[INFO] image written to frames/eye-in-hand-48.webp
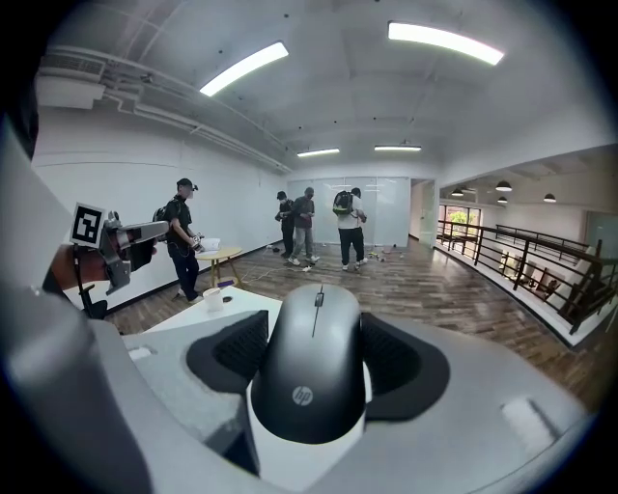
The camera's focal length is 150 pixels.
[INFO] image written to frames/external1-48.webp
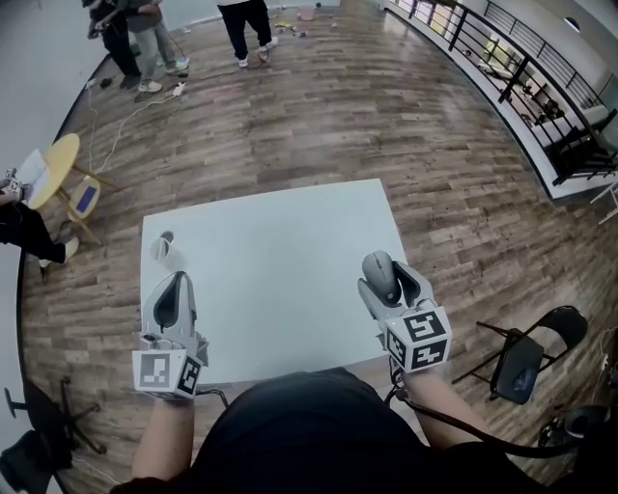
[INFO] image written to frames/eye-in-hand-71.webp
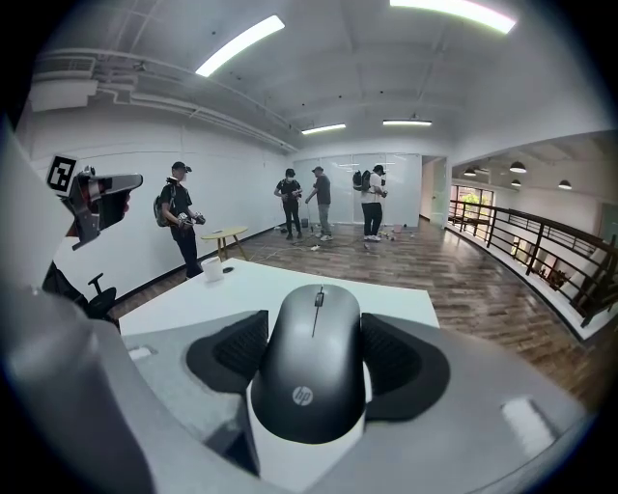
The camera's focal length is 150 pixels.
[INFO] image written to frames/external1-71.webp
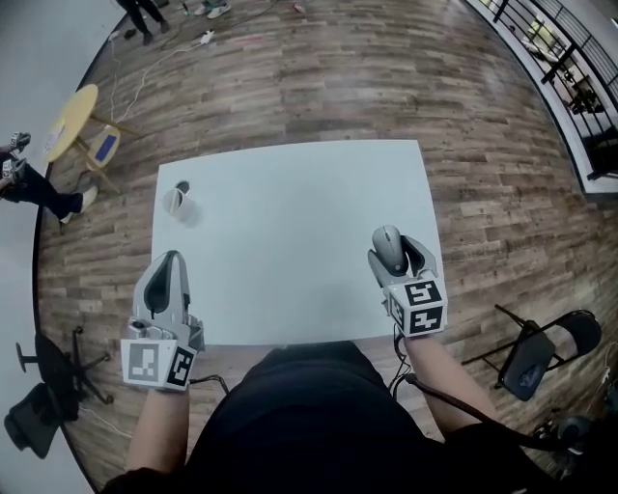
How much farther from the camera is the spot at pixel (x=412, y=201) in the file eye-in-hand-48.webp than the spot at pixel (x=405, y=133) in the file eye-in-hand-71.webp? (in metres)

1.86 metres

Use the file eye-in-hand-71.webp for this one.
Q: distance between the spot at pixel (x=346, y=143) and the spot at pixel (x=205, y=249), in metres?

4.46 metres

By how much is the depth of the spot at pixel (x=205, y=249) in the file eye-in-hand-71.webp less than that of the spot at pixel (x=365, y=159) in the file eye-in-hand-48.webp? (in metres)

1.44 metres

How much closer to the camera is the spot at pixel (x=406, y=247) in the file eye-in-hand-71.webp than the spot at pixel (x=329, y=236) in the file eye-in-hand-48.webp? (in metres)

2.26 metres

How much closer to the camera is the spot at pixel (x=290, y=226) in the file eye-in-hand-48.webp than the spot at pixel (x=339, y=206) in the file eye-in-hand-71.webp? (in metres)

1.17 metres

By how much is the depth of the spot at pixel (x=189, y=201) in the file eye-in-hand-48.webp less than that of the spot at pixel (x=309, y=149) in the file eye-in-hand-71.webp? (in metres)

2.05 metres

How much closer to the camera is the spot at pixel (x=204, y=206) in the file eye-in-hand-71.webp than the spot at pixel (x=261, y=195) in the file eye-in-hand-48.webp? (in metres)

1.59 metres

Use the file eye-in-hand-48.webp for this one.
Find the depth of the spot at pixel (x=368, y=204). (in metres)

4.08 metres

